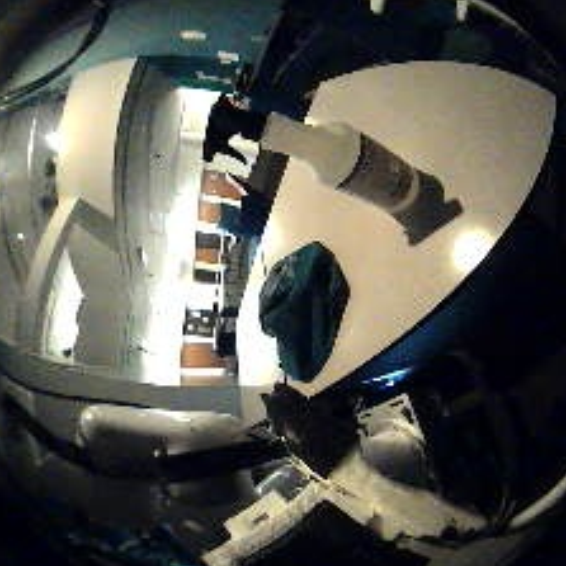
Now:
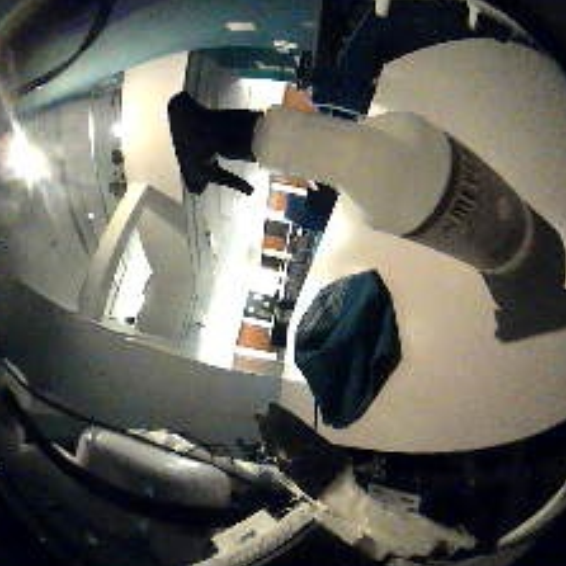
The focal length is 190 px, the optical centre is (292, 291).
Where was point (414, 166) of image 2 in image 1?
[343, 148]
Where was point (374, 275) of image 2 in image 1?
[317, 244]
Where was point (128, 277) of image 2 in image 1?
[60, 304]
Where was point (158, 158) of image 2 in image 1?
[92, 170]
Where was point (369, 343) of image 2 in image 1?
[323, 290]
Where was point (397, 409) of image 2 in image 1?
[357, 329]
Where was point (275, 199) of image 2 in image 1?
[205, 210]
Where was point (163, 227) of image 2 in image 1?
[94, 244]
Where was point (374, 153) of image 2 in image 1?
[324, 143]
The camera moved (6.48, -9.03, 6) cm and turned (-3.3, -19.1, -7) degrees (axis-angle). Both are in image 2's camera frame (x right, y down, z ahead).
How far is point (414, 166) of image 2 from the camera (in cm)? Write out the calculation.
Same point in image 1: (343, 148)
Lens distortion: too large to triangulate
Depth by eye: about 7.3 cm
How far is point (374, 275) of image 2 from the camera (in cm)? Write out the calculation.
Same point in image 1: (317, 244)
Lens distortion: small
Without the rotation = (317, 244) rotated by (3.3, 19.1, 7) degrees = (395, 234)
Disparity in y = 234 - 275 = -41 px
Pixels from centre = 234 - 291 = -57 px
Depth = (focal length * move down - pixels from centre * move ahead) / disparity = (190 * (-9.03) - (-57) * 6) / (-41) = (-1715.7 - (-342)) / (-41) = -1373.7 / (-41) = 33.5 cm
